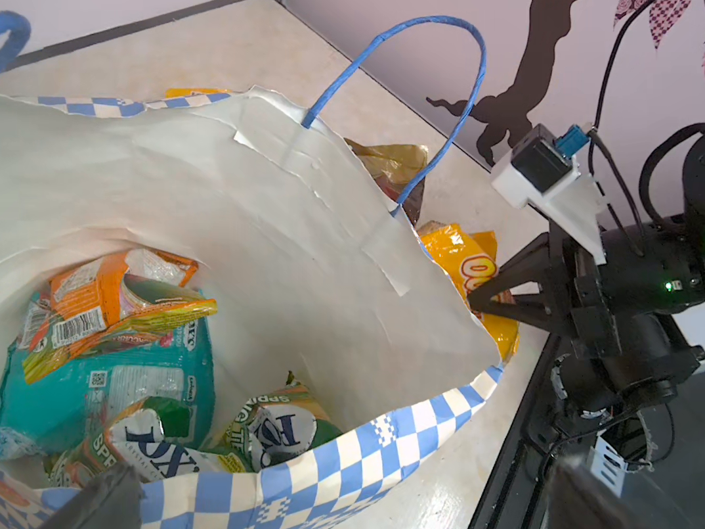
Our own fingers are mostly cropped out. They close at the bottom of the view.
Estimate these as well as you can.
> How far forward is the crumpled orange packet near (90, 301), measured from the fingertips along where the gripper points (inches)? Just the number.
8.3
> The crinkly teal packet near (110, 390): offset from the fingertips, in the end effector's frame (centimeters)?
18.3 left, 17.5 down, 20.9 forward
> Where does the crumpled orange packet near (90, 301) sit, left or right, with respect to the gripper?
left
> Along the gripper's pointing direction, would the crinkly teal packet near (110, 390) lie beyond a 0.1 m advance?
yep
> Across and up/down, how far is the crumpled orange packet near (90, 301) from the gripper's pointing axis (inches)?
7.1 left, 3.8 down
